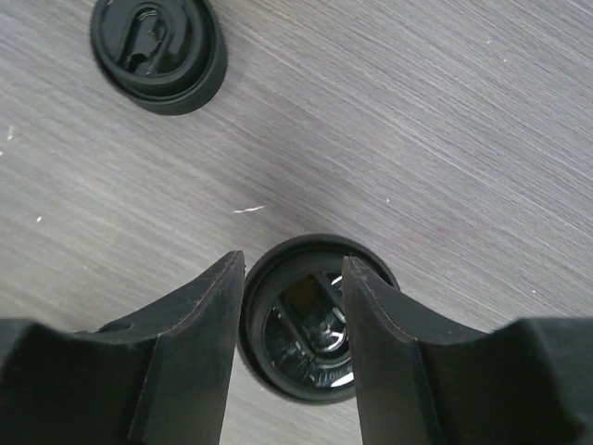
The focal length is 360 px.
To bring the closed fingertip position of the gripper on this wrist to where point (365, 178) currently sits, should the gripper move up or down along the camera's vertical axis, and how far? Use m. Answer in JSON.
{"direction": "up", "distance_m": 0.053}

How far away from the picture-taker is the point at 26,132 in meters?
0.27

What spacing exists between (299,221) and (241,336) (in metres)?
0.13

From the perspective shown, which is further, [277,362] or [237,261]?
[277,362]

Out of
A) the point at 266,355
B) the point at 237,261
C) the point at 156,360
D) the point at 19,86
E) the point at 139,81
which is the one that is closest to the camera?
the point at 156,360

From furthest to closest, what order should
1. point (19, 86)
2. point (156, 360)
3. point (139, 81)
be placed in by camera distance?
point (19, 86), point (139, 81), point (156, 360)

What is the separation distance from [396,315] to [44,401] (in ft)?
0.22

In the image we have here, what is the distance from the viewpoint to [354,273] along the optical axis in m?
0.12

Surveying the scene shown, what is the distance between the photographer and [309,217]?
0.29 metres

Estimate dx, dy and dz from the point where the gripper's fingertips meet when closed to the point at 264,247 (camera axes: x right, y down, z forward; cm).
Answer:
(-2.4, 0.2, 14.1)

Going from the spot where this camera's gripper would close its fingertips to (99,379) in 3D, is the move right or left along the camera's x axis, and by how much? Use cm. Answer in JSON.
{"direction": "left", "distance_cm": 2.4}

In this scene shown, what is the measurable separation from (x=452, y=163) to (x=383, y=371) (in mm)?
259

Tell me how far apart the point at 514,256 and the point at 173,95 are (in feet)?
1.00

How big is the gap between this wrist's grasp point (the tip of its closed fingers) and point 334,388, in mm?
72

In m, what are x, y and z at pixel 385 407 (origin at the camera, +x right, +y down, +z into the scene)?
(0.019, 0.041, 0.079)

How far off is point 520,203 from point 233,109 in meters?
0.25

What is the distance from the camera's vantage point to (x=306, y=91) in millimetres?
288

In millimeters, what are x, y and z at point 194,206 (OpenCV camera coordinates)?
(-81, -12, 284)

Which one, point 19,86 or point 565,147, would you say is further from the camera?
point 565,147

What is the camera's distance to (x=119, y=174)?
10.95 inches

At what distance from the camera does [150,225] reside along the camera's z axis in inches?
11.10

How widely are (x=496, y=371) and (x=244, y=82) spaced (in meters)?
0.28

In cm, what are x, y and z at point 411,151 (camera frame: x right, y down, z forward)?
(9.4, -5.8, 29.8)

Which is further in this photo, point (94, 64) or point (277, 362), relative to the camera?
point (94, 64)

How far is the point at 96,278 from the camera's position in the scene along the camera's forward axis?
280mm

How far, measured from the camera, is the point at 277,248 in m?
0.18

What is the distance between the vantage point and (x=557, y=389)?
3.3 cm
